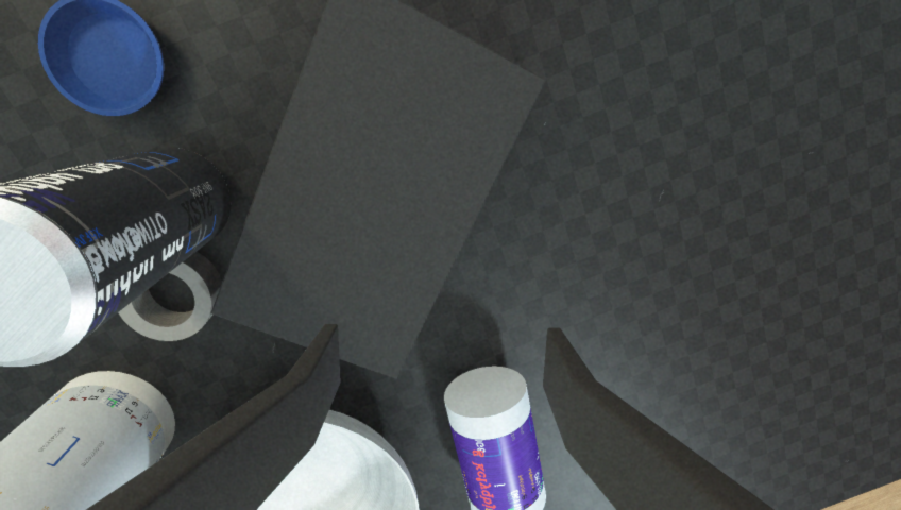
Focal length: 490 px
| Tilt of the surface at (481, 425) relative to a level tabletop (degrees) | 16 degrees |
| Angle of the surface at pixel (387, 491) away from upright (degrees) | 55 degrees |
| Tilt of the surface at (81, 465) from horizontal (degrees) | 90 degrees |
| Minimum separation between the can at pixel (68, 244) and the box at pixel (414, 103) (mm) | 13 mm |
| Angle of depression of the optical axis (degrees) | 71 degrees |
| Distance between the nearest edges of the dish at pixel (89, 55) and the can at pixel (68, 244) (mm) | 18 mm |
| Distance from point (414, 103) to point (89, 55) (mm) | 158 mm |
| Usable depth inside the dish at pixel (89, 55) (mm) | 10 mm |
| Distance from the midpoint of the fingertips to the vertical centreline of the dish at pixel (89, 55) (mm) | 173 mm |
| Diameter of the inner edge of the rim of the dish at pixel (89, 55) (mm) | 48 mm |
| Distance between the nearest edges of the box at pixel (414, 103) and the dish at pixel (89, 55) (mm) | 60 mm |
